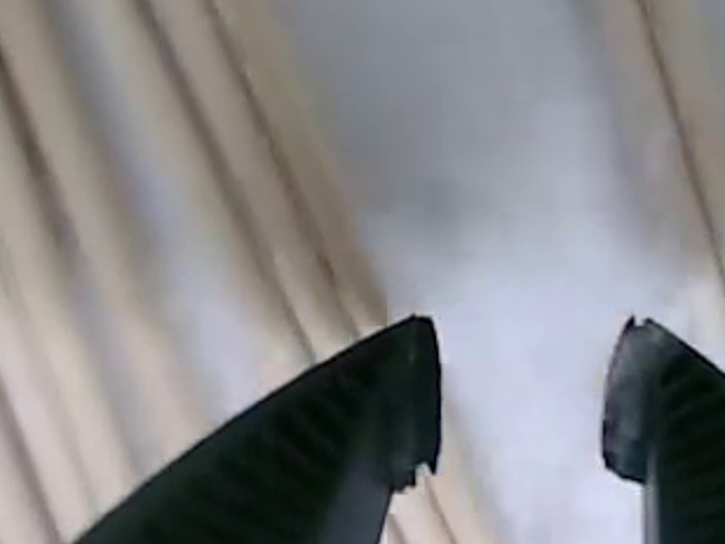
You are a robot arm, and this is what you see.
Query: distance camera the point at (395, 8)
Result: Depth: 5.5 inches.
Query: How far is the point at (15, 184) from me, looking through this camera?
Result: 5.5 inches or so.
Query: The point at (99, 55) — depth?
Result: I'd say 5.4 inches.
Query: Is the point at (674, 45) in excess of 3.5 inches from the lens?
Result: yes
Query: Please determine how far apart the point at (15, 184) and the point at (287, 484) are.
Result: Just about 2.4 inches.
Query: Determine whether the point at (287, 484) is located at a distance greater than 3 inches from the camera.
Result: yes
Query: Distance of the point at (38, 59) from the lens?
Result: 5.3 inches from the camera.
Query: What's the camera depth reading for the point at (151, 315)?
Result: Maybe 6.0 inches.
